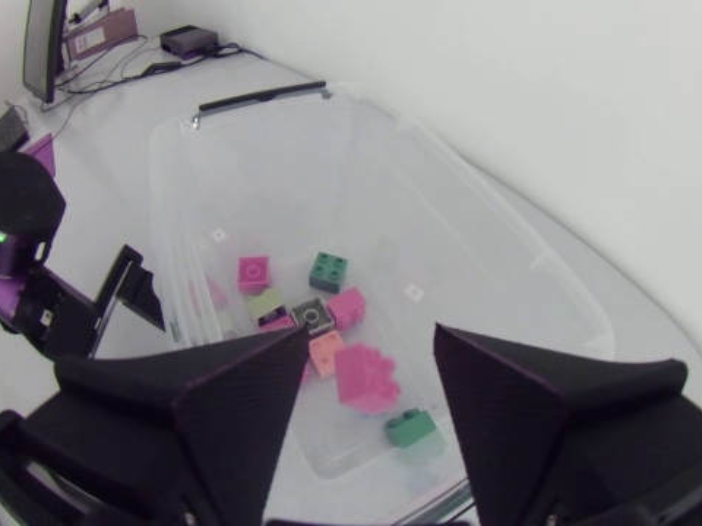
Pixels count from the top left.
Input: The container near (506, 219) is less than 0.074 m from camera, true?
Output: No.
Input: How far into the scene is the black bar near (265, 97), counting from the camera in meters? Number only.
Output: 0.232
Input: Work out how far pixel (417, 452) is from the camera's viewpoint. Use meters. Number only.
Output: 0.250
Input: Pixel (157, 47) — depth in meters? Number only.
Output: 0.819
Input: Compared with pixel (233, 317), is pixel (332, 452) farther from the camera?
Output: No.
